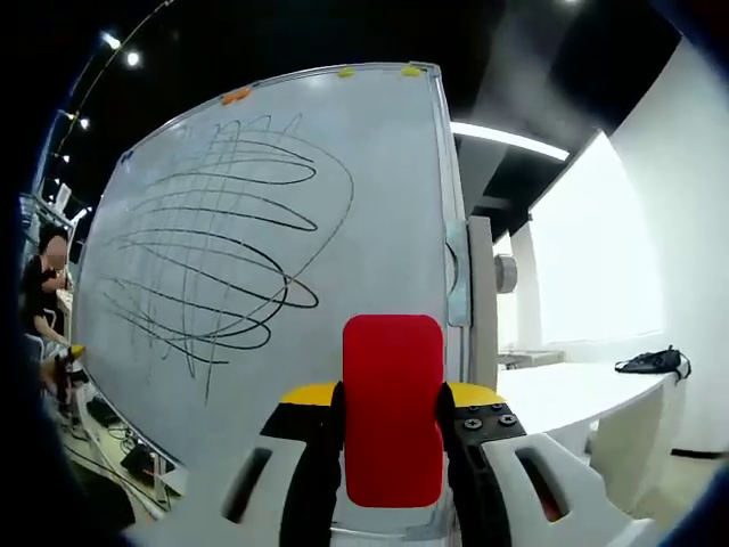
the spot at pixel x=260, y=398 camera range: 16.7 cm
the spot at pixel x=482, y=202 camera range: 322.9 cm
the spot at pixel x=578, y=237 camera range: 192.0 cm
